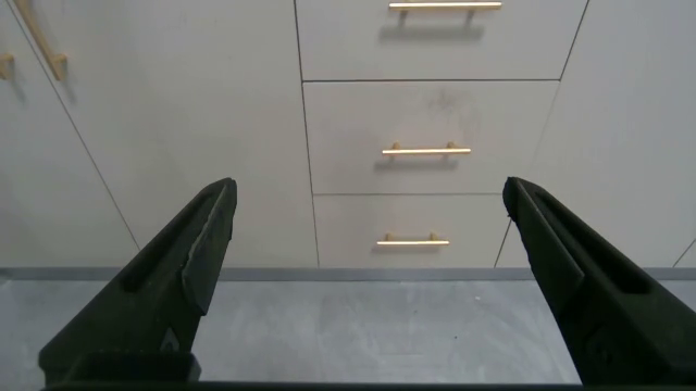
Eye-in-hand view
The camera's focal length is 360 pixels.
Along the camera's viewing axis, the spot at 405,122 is 61.4cm out.
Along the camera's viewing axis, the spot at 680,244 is 85.8cm out.
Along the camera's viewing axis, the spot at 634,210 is 77.0cm out.
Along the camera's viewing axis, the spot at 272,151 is 64.9cm out.
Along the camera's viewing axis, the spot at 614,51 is 54.8cm out.
